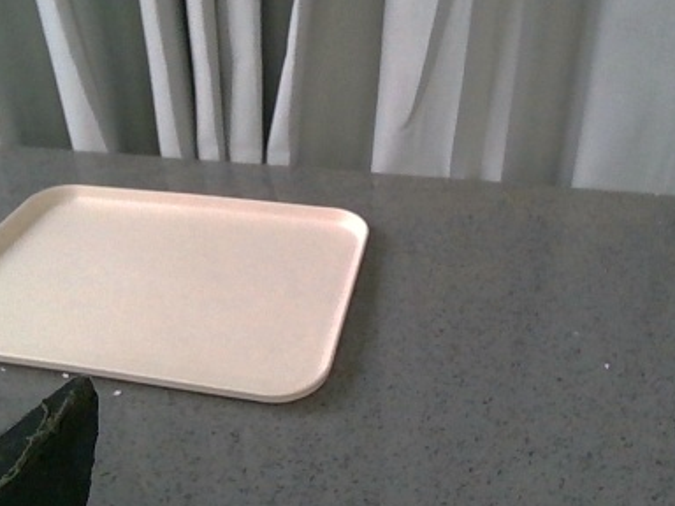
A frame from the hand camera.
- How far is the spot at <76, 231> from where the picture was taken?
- 58.9cm
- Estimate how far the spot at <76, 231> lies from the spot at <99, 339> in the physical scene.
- 15.4cm
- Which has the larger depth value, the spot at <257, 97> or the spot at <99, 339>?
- The spot at <257, 97>
